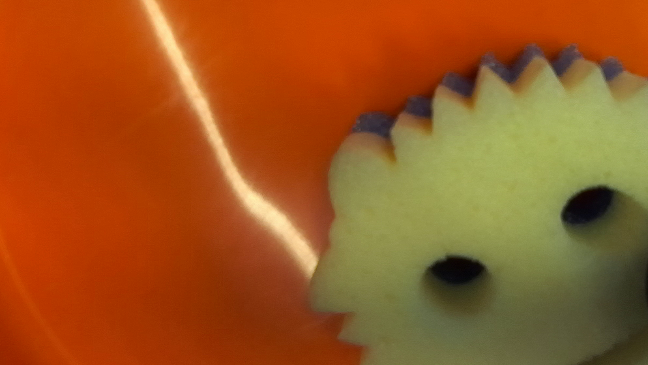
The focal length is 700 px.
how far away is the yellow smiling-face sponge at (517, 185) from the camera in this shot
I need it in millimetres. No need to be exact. Around 146 mm.
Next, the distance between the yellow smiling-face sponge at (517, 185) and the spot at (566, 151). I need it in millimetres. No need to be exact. Around 13 mm, point to point.
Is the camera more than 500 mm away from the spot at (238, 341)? no
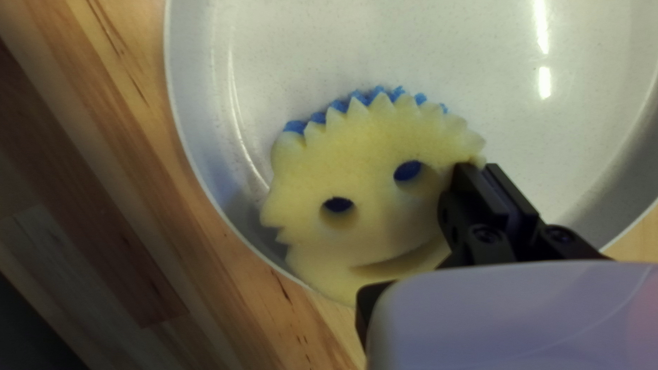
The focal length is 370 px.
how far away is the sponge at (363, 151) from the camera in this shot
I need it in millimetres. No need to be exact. Around 151 mm.
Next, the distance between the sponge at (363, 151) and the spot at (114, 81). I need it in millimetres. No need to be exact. Around 124 mm, point to point.
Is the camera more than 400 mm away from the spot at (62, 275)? no
